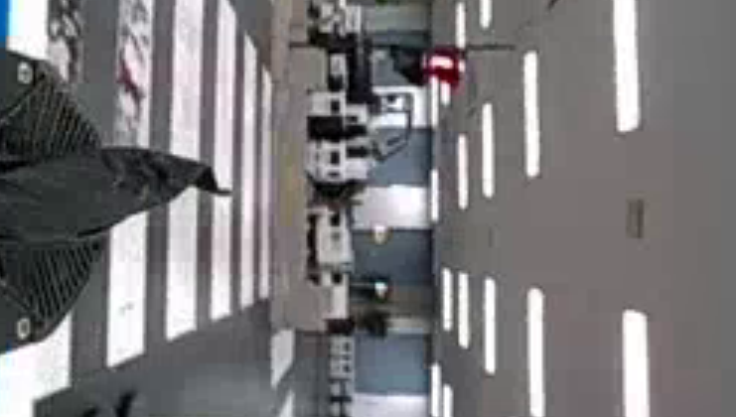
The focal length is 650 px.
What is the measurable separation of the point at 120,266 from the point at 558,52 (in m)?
4.34

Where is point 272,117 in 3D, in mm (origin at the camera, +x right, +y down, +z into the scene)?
(-932, -880, 6178)

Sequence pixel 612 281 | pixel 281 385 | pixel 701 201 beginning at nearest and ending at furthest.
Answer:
pixel 701 201
pixel 612 281
pixel 281 385

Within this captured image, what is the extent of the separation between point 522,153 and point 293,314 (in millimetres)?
2836

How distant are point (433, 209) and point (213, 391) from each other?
694.5cm

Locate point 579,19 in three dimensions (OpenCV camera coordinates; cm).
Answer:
(158.6, -143.7, 502.8)

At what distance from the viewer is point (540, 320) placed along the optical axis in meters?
5.93

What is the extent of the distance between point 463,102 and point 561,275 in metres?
4.92

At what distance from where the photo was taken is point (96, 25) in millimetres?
2237

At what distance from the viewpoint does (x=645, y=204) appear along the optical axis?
393.7 centimetres

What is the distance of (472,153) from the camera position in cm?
929.7

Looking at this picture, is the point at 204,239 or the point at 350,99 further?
the point at 350,99

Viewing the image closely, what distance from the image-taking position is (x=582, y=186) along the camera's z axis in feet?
16.34

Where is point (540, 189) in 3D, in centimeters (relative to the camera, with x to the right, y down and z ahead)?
(156.4, -18.0, 609.3)

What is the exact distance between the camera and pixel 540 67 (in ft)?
20.05

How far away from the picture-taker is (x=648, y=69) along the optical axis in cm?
390.9

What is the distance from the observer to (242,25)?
15.918ft

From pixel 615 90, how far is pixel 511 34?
3057 mm

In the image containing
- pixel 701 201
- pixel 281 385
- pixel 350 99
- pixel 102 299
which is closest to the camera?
pixel 102 299

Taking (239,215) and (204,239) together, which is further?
(239,215)

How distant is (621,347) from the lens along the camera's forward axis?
428.3 centimetres

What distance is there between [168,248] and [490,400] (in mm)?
5561

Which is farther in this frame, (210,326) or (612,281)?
(612,281)
